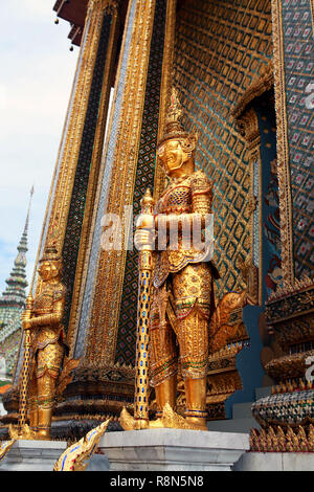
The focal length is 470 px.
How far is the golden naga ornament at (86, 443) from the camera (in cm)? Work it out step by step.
Edge pixels: (53, 470), (110, 418)
True size ≈ 32.7 cm
Apparent size = √((110 - 53)² + (470 - 418)²) = 77 px
Distance = focal length · true size / apparent size = 470 · 32.7 / 77 = 199.6 cm
